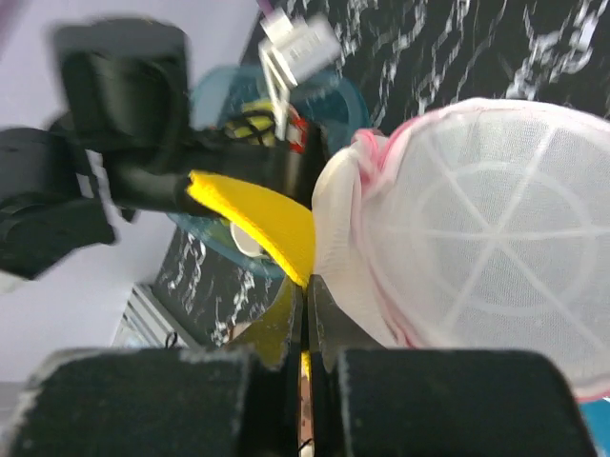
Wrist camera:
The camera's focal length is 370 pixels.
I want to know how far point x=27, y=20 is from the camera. Approximately 51.7cm
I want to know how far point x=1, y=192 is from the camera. Approximately 19.4cm
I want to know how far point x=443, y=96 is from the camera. Approximately 42.5cm
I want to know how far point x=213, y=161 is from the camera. Approximately 24.5cm
